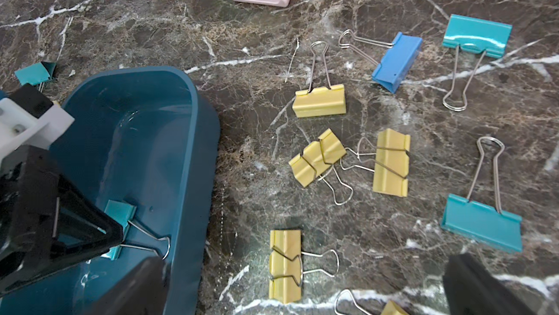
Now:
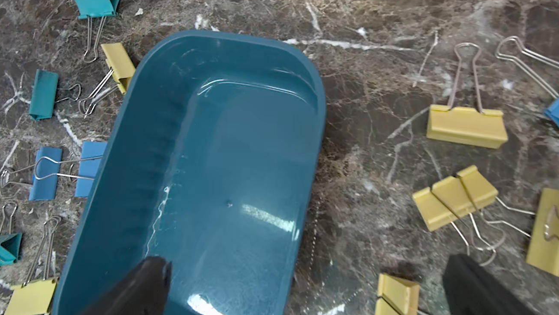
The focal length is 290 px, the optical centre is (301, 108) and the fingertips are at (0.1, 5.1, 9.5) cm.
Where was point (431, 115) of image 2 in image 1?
[295, 99]
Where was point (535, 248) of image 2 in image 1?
[375, 178]
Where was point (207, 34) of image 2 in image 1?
[112, 73]
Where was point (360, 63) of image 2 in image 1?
[246, 73]
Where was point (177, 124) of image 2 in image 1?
[105, 155]
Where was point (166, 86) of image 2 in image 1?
[89, 124]
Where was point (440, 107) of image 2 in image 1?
[302, 92]
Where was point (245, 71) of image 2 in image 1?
[154, 97]
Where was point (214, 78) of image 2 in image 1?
[132, 110]
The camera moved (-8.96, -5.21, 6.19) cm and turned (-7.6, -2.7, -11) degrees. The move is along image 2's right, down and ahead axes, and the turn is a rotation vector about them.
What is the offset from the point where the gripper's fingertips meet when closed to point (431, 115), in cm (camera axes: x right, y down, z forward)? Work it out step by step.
Same point in image 1: (295, 99)
Lens distortion: small
Without the rotation = (295, 99) rotated by (7.6, 2.7, 11) degrees = (314, 61)
Parallax in x = 314 - 431 = -117 px
Pixels from centre = 314 - 301 = 13 px
Depth = (focal length × move right - pixels from centre × move ahead) / parallax = (290 × (-8.96) - 13 × 6.19) / (-117) = (-2598.4 - 80.47) / (-117) = -2678.87 / (-117) = 22.9 cm
Right of the camera = (x - centre x) × depth / focal length = (431 - 301) × 22.9 / 290 = 10.3 cm
Down from the camera = (y - centre y) × depth / focal length = (115 - 108) × 22.9 / 290 = 0.6 cm
Offset = (right, down, depth) - fingertips = (10.3, 0.6, 22.9) - (0.1, 5.1, 9.5) = (10.2, -4.5, 13.4) cm
Between the fingers? no
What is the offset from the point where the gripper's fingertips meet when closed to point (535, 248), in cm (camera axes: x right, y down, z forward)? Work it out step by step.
Same point in image 1: (375, 178)
Lens distortion: small
Without the rotation = (375, 178) rotated by (7.6, 2.7, 11) degrees = (377, 153)
Parallax in x = 377 - 535 = -158 px
Pixels from centre = 377 - 301 = 76 px
Depth = (focal length × move right - pixels from centre × move ahead) / parallax = (290 × (-8.96) - 76 × 6.19) / (-158) = (-2598.4 - 470.44) / (-158) = -3068.84 / (-158) = 19.4 cm
Right of the camera ≈ 15.7 cm
Down from the camera ≈ 8.7 cm
Offset = (right, down, depth) - fingertips = (15.7, 8.7, 19.4) - (0.1, 5.1, 9.5) = (15.6, 3.6, 9.9) cm
Between the fingers? no
